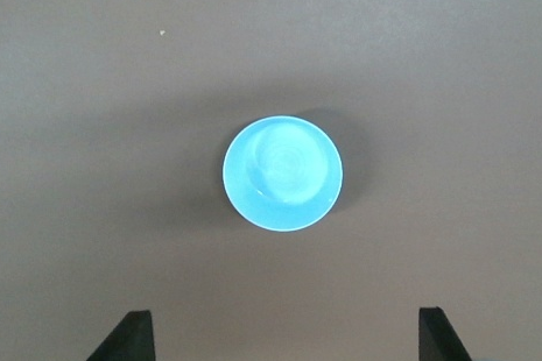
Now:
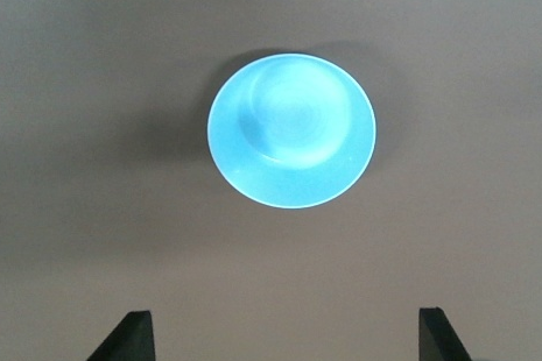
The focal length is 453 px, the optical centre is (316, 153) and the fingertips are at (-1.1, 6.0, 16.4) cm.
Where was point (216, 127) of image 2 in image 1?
[229, 174]
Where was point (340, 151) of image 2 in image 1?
[324, 186]
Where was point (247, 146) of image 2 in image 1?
[254, 189]
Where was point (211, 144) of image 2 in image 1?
[227, 187]
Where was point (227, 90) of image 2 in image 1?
[236, 146]
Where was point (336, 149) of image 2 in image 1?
[321, 184]
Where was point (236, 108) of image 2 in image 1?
[244, 162]
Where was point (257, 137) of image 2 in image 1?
[260, 183]
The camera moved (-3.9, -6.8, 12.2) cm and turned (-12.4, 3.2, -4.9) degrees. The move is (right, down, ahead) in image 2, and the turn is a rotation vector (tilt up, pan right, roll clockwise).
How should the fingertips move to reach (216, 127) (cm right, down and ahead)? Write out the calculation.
In image 1: (229, 174)
Lens distortion: small
Corrected for the turn = (229, 174) rotated by (12.4, -3.2, 4.9) degrees = (204, 66)
Disparity in y = 66 − 127 = -61 px
Pixels from centre = 66 − 153 = -87 px
Depth = (focal length × move down − pixels from centre × move ahead) ÷ disparity = (453 × (-6.8) − (-87) × 12.2) ÷ (-61) = (-3080.4 − (-1061.4)) ÷ (-61) = -2019 ÷ (-61) = 33.1 cm
Right of the camera = (x − centre x) × depth ÷ focal length = (216 − 316) × 33.1 ÷ 453 = -7.3 cm
Down from the camera = (y − centre y) × depth ÷ focal length = (127 − 153) × 33.1 ÷ 453 = -1.9 cm
Offset = (right, down, depth) − fingertips = (-7.3, -1.9, 33.1) − (-1.1, 6.0, 16.4) = (-6.2, -7.9, 16.7) cm
If I closed now, would that point be between the fingertips? no
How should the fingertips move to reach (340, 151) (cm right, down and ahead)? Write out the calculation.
In image 1: (324, 186)
Lens distortion: small
Corrected for the turn = (324, 186) rotated by (12.4, -3.2, 4.9) degrees = (300, 87)
Disparity in y = 87 − 151 = -64 px
Pixels from centre = 87 − 153 = -66 px
Depth = (focal length × move down − pixels from centre × move ahead) ÷ disparity = (453 × (-6.8) − (-66) × 12.2) ÷ (-64) = (-3080.4 − (-805.2)) ÷ (-64) = -2275.2 ÷ (-64) = 35.5 cm
Right of the camera = (x − centre x) × depth ÷ focal length = (340 − 316) × 35.5 ÷ 453 = 1.9 cm
Down from the camera = (y − centre y) × depth ÷ focal length = (151 − 153) × 35.5 ÷ 453 = -0.2 cm
Offset = (right, down, depth) − fingertips = (1.9, -0.2, 35.5) − (-1.1, 6.0, 16.4) = (3.0, -6.2, 19.1) cm
If I closed now, would that point be between the fingertips? no
